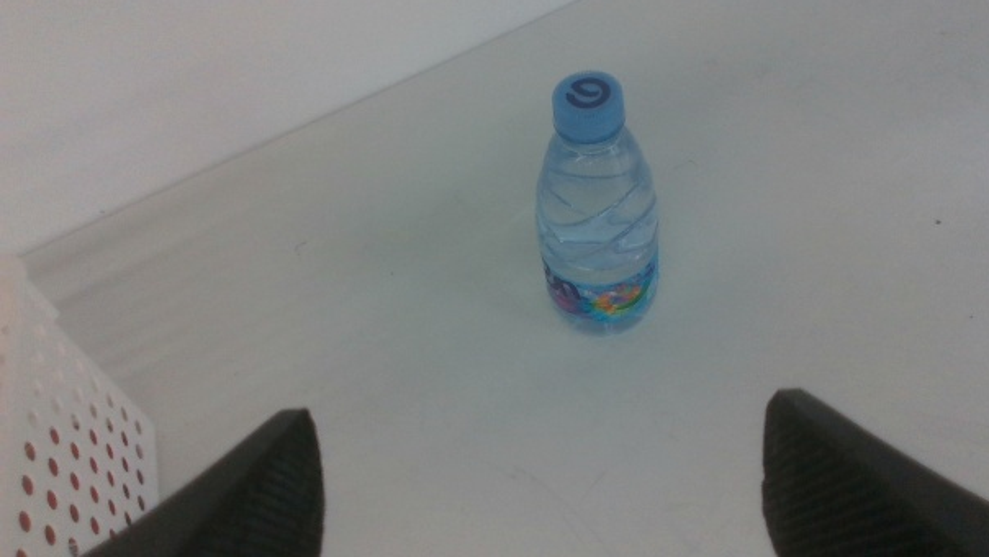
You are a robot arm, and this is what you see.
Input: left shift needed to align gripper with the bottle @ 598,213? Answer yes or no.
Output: No
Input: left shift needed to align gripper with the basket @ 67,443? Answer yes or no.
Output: Yes
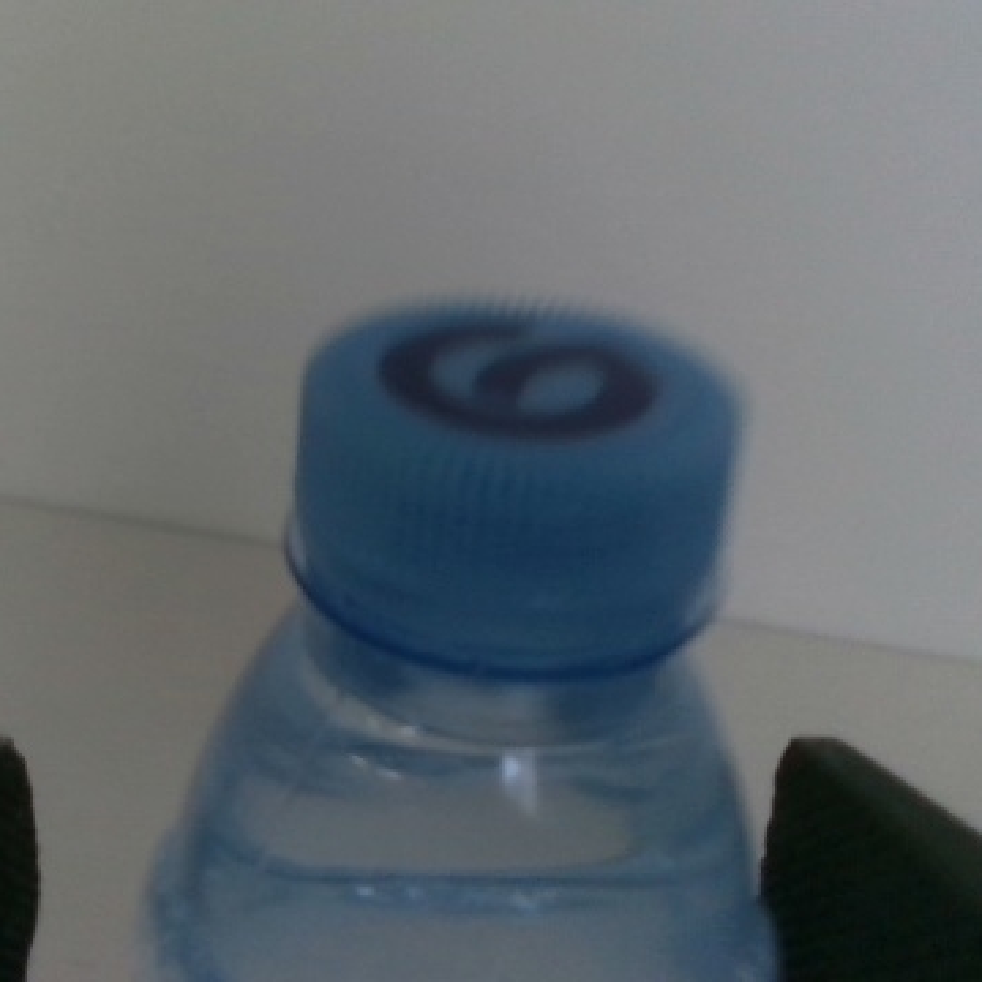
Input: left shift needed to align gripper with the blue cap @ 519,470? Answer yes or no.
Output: No
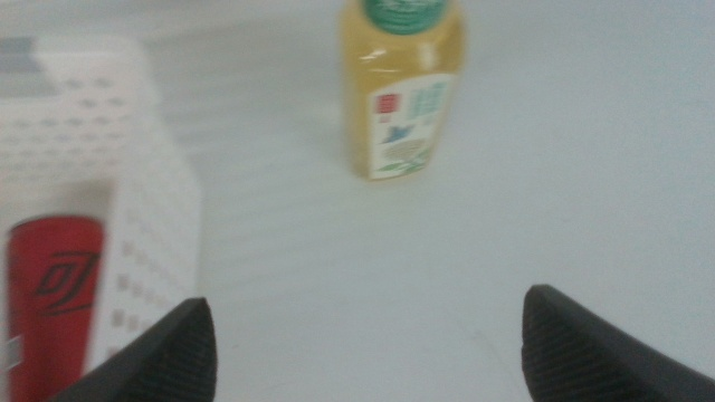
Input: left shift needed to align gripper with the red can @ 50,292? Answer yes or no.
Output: Yes
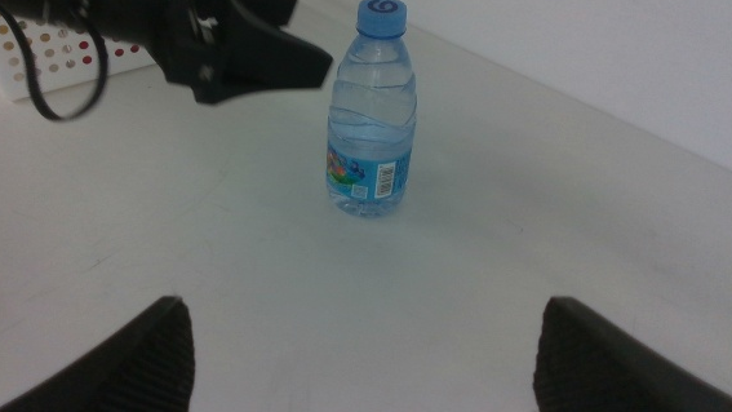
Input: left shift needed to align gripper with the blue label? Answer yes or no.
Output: No
